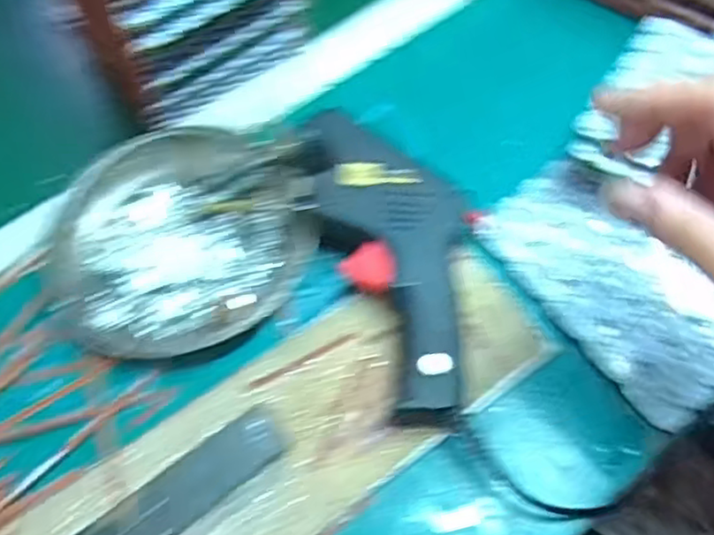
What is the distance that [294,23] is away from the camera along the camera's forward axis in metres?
0.442

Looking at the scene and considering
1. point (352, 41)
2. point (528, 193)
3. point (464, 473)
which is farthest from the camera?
point (352, 41)

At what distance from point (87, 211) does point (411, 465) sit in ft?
0.773

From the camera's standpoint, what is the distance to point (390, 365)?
345 millimetres

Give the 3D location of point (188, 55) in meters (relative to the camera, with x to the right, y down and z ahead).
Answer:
(-0.101, -0.127, 0.404)

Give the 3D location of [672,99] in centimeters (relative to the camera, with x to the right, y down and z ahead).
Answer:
(11.1, -5.9, 22.8)

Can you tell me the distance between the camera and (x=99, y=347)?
361 mm

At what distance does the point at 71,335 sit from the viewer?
36.6cm

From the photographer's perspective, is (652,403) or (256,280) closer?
(652,403)

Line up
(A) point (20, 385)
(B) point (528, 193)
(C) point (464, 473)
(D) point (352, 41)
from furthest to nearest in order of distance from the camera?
(D) point (352, 41) → (B) point (528, 193) → (A) point (20, 385) → (C) point (464, 473)

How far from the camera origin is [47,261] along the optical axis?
38.7 centimetres

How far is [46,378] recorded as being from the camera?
14.08 inches

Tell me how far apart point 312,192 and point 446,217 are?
75 millimetres

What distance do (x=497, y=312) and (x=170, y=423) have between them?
0.179 metres

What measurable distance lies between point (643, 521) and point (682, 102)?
0.988 metres

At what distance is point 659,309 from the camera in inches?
13.70

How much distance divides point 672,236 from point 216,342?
235mm

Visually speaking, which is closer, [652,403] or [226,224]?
[652,403]

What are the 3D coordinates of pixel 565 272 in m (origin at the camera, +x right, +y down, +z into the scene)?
(0.116, 0.003, 0.365)

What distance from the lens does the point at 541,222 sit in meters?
0.385

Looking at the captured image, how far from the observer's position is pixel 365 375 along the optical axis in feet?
1.134

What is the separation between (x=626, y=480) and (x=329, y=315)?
0.171m

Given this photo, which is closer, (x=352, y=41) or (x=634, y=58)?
(x=634, y=58)
